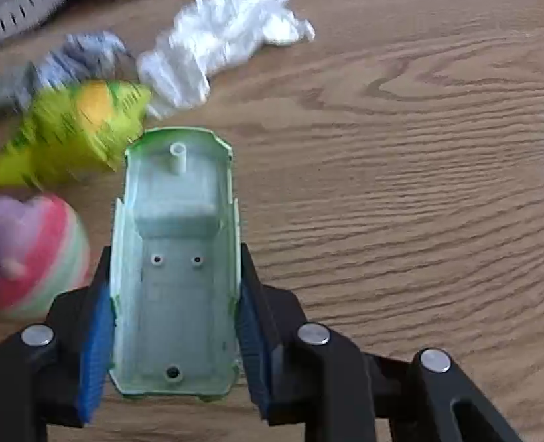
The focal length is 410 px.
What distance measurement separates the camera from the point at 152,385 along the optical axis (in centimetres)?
9.3

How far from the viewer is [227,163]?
12.6 centimetres

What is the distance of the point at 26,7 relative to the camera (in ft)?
2.301

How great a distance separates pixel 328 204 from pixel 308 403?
119 millimetres

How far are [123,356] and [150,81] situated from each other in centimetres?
17.5

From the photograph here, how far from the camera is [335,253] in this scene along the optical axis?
168mm

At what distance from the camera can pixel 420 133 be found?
197mm

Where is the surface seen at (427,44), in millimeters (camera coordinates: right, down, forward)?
(108, -108, 237)

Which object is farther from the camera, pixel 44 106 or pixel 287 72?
pixel 287 72

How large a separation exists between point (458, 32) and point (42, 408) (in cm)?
29.6

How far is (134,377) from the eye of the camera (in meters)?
0.093

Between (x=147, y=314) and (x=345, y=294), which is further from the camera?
(x=345, y=294)

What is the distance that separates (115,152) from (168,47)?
85mm

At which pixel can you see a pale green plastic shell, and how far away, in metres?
(174,263), 0.110 metres

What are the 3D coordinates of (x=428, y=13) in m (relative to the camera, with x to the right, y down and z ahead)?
(0.123, -0.143, 0.257)

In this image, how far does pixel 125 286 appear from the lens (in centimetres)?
10.1

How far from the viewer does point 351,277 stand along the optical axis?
0.529ft

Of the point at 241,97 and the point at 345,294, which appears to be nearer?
the point at 345,294
